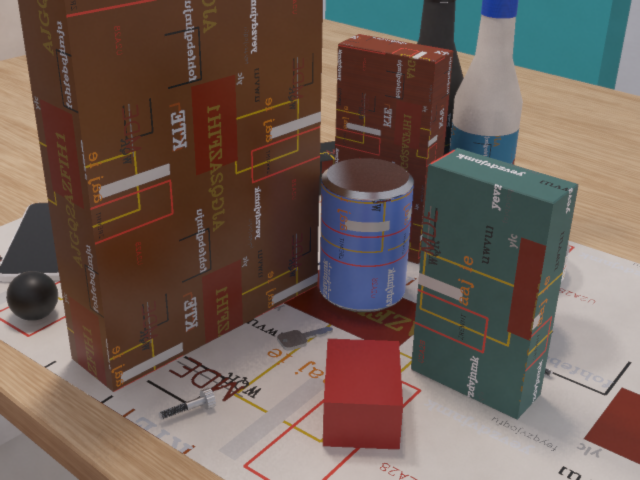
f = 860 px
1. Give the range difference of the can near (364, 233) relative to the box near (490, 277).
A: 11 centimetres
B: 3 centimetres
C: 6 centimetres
A: 11 centimetres
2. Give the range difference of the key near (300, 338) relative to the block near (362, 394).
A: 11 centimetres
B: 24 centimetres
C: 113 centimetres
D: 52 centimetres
A: 11 centimetres
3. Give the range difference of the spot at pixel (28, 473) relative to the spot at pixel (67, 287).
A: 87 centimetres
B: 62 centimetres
A: 87 centimetres
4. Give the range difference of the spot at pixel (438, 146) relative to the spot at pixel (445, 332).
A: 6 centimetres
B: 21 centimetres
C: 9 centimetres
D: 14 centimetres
D: 14 centimetres
